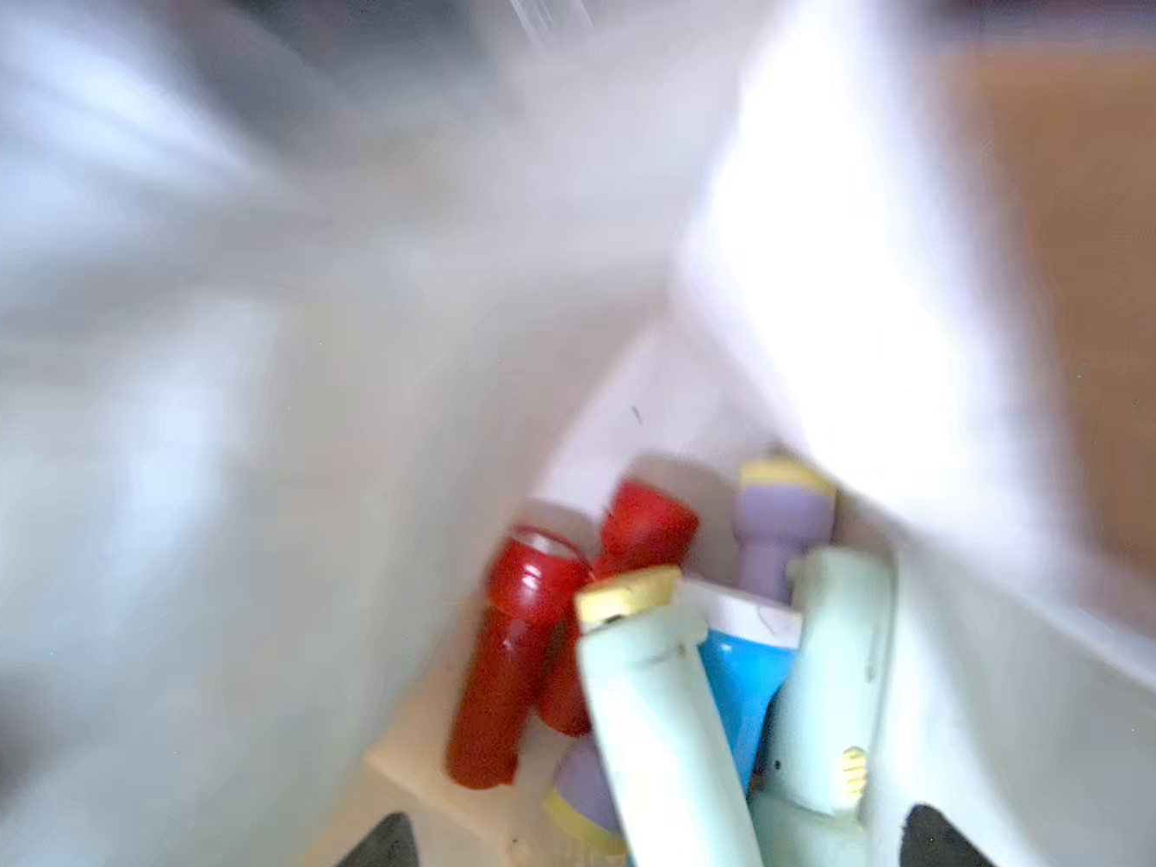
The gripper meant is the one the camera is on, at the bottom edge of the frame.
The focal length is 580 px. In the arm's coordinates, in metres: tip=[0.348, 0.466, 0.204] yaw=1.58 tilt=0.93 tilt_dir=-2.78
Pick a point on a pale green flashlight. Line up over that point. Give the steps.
Pale green flashlight: at (659, 742)
Spot straight below the gripper: (799, 808)
Error right in the picture ≈ -0.028 m
Error up in the picture ≈ 0.017 m
Picture right, in the arm's axes = (cos(yaw), sin(yaw)) = (cos(1.58), sin(1.58)) = (-0.009, 1.000)
Picture up, in the arm's axes = (-sin(yaw), cos(yaw)) = (-1.000, -0.009)
Move = error right × picture right + error up × picture up = -0.028 × (-0.009, 1.000) + 0.017 × (-1.000, -0.009) = (-0.017, -0.028) m
Goal = tip + move = (0.348, 0.466) + (-0.017, -0.028) = (0.331, 0.438) m
Length of the move = √((-0.017)² + (-0.028)²) = 0.033 m
Lined up to begin with (within 0.02 m)? 0.033 ≥ 0.02, so no
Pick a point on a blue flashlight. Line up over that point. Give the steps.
Blue flashlight: at (739, 688)
Spot straight below the gripper: (799, 808)
Error right in the picture ≈ -0.012 m
Error up in the picture ≈ 0.034 m
Picture right, in the arm's axes = (cos(yaw), sin(yaw)) = (cos(1.58), sin(1.58)) = (-0.009, 1.000)
Picture up, in the arm's axes = (-sin(yaw), cos(yaw)) = (-1.000, -0.009)
Move = error right × picture right + error up × picture up = -0.012 × (-0.009, 1.000) + 0.034 × (-1.000, -0.009) = (-0.034, -0.012) m
Goal = tip + move = (0.348, 0.466) + (-0.034, -0.012) = (0.314, 0.454) m
Length of the move = √((-0.034)² + (-0.012)²) = 0.036 m
Lined up to begin with (within 0.02 m)? 0.036 ≥ 0.02, so no
